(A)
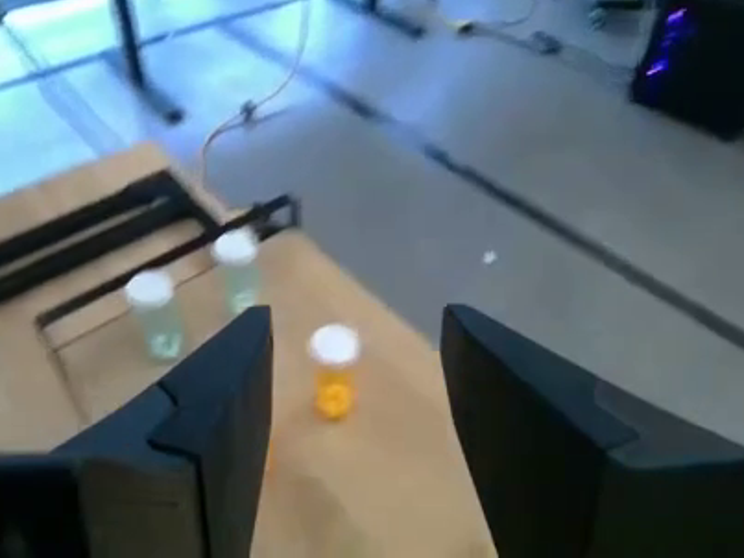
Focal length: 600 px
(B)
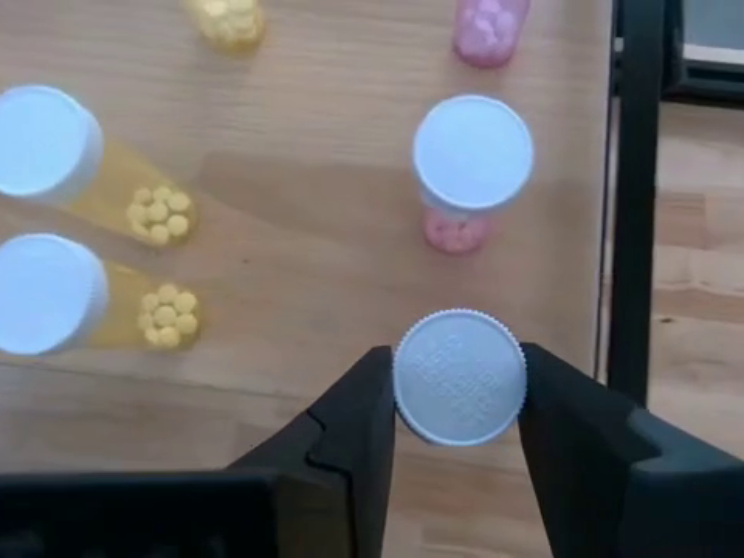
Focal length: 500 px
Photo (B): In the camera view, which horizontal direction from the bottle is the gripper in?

right

